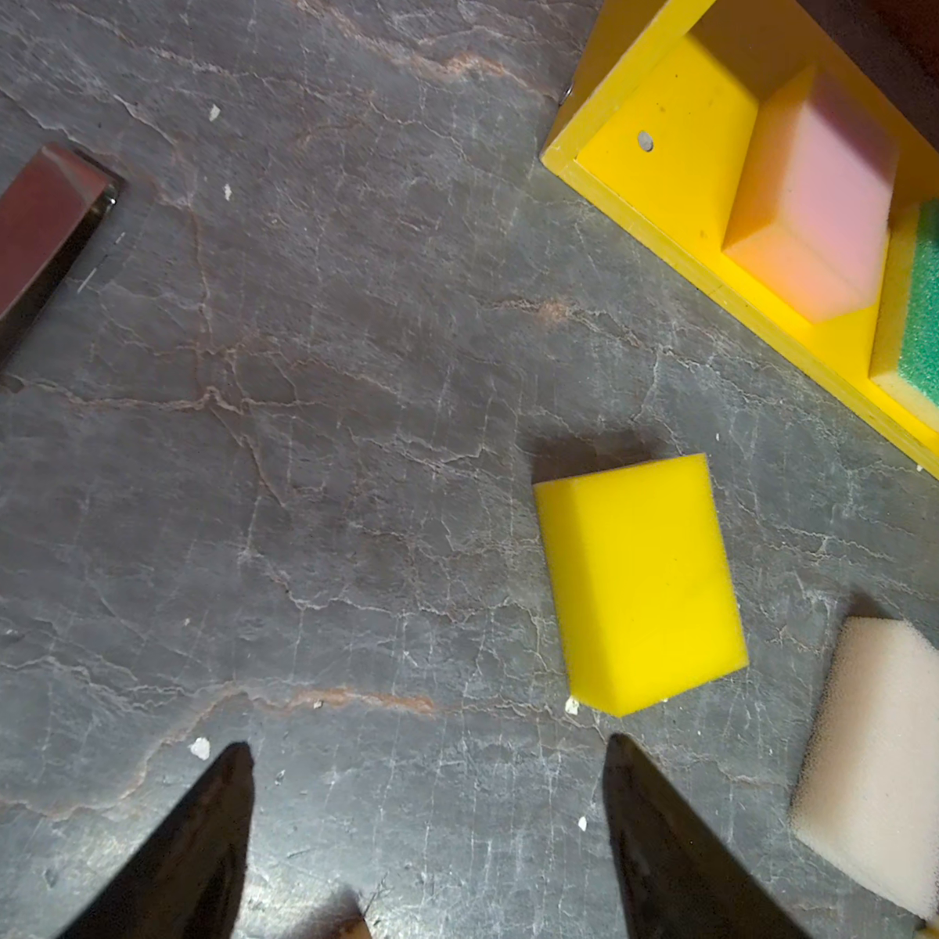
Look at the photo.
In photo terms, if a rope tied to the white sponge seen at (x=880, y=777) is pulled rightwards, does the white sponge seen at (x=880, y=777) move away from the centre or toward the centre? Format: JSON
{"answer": "away from the centre"}
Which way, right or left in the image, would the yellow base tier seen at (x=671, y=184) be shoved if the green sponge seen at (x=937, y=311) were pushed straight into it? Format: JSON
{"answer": "left"}
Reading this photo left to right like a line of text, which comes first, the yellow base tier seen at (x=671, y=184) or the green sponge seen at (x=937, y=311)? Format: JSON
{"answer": "the yellow base tier"}
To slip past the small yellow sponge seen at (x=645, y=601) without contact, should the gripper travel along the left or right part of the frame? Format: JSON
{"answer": "left"}
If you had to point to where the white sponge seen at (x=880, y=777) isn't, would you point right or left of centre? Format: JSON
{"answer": "left"}
